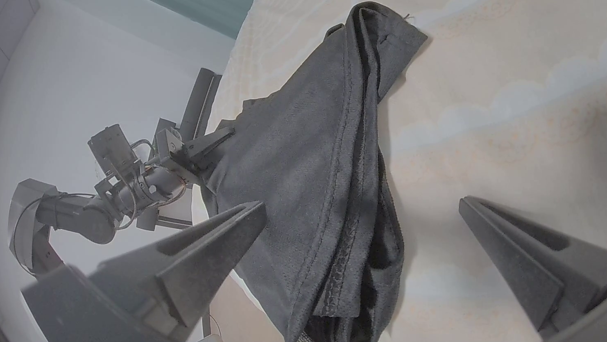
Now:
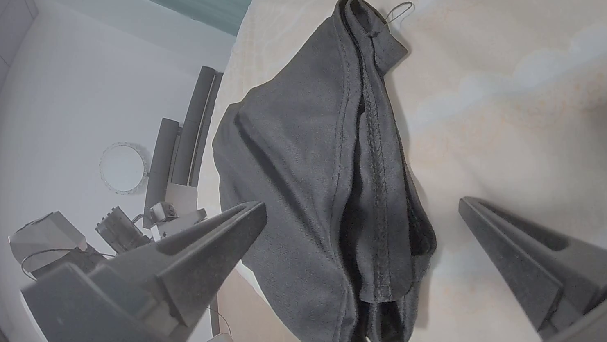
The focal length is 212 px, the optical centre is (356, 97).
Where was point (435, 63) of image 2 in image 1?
[418, 90]
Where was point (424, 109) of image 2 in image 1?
[405, 134]
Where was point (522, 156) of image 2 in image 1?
[492, 186]
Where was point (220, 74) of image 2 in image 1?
[218, 76]
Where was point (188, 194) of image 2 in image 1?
[183, 197]
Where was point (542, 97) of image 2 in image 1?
[515, 131]
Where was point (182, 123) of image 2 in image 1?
[178, 124]
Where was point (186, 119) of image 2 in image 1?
[183, 120]
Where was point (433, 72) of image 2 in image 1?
[415, 99]
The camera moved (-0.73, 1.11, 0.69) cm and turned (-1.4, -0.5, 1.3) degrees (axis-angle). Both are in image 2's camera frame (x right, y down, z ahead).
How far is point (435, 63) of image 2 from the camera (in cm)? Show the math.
Match in image 1: (418, 90)
Lens distortion: small
Corrected for the turn = (418, 90) rotated by (1.4, 0.5, -1.3) degrees = (420, 83)
Shift in y = 83 − 63 = 20 px
Pixels from centre = 83 − 97 = -14 px
Depth = (focal length × move down − pixels from centre × move ahead) ÷ shift = (212 × 1.11 − (-14) × 0.69) ÷ 20 = (235.32 − (-9.66)) ÷ 20 = 244.98 ÷ 20 = 12.2 cm
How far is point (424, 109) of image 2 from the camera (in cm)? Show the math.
Match in image 1: (405, 134)
Lens distortion: small
Corrected for the turn = (405, 134) rotated by (1.4, 0.5, -1.3) degrees = (408, 128)
Shift in y = 128 − 109 = 19 px
Pixels from centre = 128 − 97 = 31 px
Depth = (focal length × move down − pixels from centre × move ahead) ÷ shift = (212 × 1.11 − 31 × 0.69) ÷ 19 = (235.32 − 21.39) ÷ 19 = 213.93 ÷ 19 = 11.3 cm
